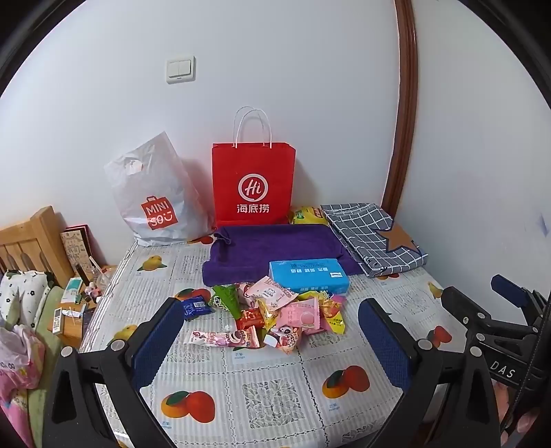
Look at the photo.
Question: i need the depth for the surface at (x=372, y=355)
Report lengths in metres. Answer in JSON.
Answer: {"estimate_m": 0.303}

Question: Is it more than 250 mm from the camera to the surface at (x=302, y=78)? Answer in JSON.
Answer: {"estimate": true}

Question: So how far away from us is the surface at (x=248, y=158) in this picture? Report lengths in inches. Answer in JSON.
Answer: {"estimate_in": 21.0}

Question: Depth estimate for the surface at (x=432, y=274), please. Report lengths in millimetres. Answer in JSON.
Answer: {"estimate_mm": 595}

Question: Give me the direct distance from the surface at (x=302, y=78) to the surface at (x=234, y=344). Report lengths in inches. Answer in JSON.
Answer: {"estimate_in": 28.3}

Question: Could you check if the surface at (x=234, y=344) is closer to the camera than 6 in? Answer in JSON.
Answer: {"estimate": false}

